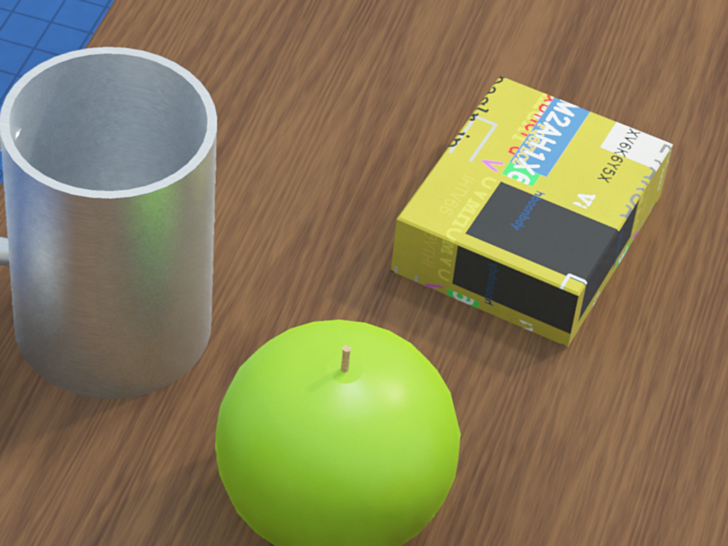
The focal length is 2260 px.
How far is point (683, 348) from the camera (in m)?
0.814
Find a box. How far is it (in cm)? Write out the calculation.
Pixel: (530, 210)
Edge pixels: (435, 166), (627, 248)
Size in the image = √((627 − 435)² + (248 − 166)²) = 209 px
Real size ≈ 7.7 cm
Distance = focal length × real size ÷ size in the image = 2260 × 7.7 ÷ 209 = 83.3 cm
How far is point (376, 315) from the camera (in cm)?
81.4
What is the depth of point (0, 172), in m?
1.911
